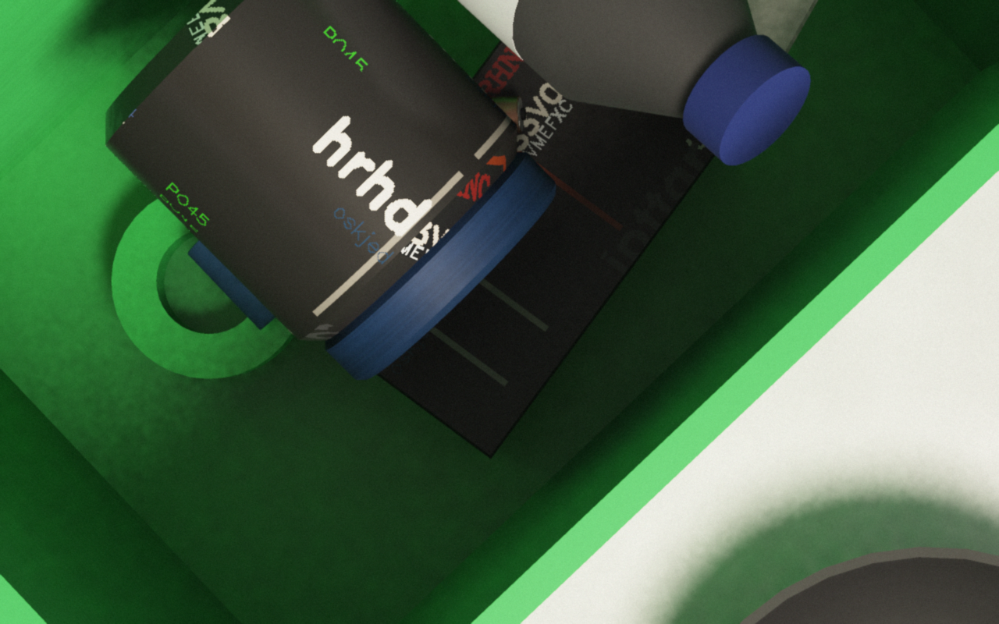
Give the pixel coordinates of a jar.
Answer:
(331, 166)

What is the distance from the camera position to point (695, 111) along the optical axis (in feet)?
2.036

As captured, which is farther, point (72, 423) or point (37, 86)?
point (72, 423)

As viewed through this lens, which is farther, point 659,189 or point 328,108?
point 659,189

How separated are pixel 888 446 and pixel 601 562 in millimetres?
97

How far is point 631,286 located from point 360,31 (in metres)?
0.178

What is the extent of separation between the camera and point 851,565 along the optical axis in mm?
761

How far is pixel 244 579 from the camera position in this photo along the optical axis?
801mm

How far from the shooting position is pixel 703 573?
0.804 m

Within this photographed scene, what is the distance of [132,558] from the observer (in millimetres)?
735

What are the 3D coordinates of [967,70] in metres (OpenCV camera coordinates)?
(0.145, -0.075, 0.803)

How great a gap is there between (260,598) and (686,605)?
13.2 cm

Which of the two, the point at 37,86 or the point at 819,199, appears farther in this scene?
the point at 819,199

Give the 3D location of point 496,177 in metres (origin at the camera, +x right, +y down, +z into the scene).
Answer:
(-0.001, -0.035, 0.665)

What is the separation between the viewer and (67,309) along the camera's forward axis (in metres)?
0.802

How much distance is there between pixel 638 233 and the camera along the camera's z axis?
0.730 metres

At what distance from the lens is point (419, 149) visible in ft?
2.134

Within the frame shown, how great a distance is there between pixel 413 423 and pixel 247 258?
151 millimetres
